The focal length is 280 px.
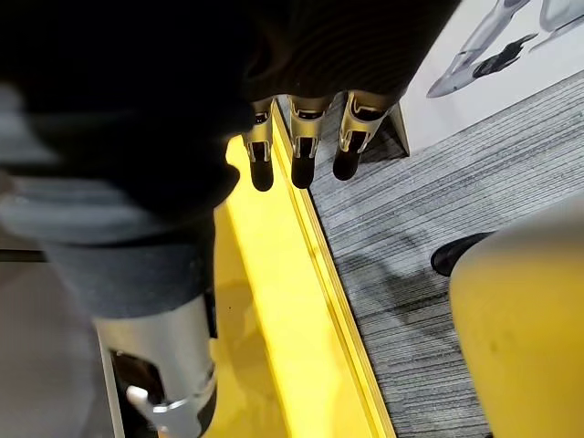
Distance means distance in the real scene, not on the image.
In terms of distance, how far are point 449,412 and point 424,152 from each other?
1.561 ft

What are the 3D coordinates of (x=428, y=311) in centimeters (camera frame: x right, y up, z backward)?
(26.7, -15.0, -50.4)

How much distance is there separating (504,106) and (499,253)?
43.1 centimetres

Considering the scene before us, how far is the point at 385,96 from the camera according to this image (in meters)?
0.082

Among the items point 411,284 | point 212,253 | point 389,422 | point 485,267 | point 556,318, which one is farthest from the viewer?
point 411,284

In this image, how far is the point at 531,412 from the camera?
13.3cm

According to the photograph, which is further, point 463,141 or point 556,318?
point 463,141

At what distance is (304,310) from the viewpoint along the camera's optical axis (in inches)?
15.90

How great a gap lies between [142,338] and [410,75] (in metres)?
0.094

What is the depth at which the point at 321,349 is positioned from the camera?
0.392 meters

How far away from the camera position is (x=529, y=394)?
0.134 m

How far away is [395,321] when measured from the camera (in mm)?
528

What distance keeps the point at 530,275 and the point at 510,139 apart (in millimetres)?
454

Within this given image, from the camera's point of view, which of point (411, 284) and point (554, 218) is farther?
point (411, 284)

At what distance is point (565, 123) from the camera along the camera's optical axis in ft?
1.387

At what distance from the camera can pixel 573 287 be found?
118 mm

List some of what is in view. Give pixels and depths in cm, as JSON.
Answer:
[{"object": "grey floor", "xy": [411, 237], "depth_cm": 52.3}]

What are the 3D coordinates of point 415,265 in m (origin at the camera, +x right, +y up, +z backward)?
(0.250, -0.067, -0.518)
